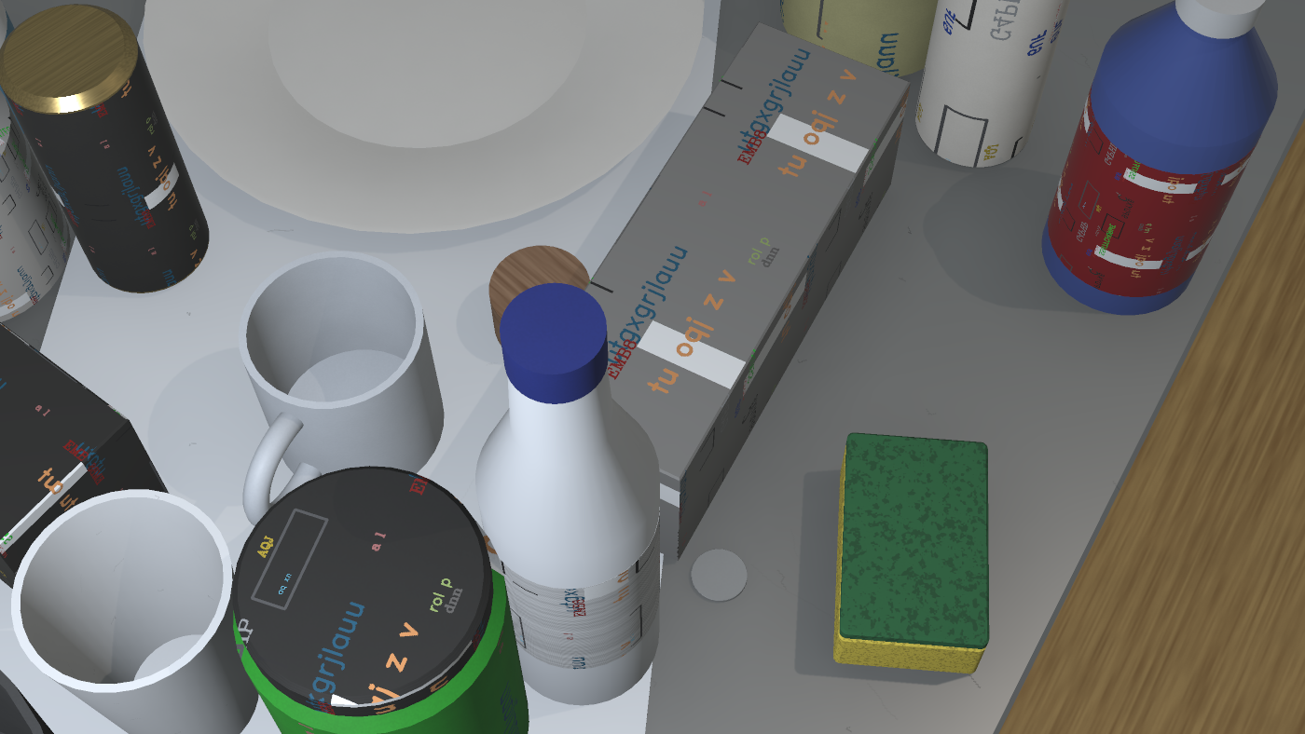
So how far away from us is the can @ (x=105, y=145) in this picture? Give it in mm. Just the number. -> 687
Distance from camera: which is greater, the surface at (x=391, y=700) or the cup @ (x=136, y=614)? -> cup @ (x=136, y=614)
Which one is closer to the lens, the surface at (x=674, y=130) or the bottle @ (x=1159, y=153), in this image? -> bottle @ (x=1159, y=153)
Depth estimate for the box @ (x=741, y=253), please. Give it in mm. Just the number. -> 700
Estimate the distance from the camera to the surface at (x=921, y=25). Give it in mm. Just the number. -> 803
